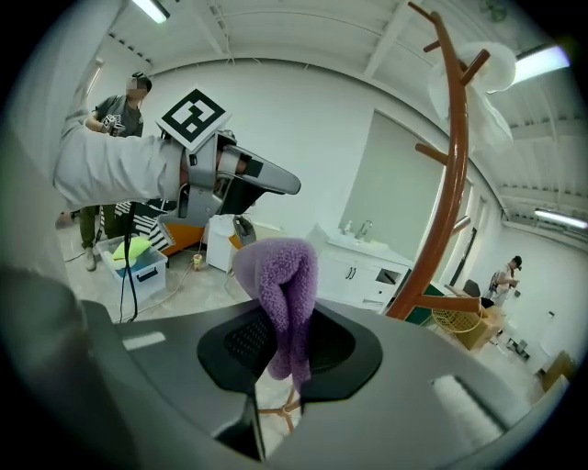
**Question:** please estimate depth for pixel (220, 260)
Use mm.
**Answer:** About 1398 millimetres

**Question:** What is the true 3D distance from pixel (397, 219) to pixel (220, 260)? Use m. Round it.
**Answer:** About 2.26 metres

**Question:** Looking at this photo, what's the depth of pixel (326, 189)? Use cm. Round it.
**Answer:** About 147 centimetres

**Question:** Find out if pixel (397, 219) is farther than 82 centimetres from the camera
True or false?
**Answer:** True

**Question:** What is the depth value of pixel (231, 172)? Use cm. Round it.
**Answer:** About 14 centimetres

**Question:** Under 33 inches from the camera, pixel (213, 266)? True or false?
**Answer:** False

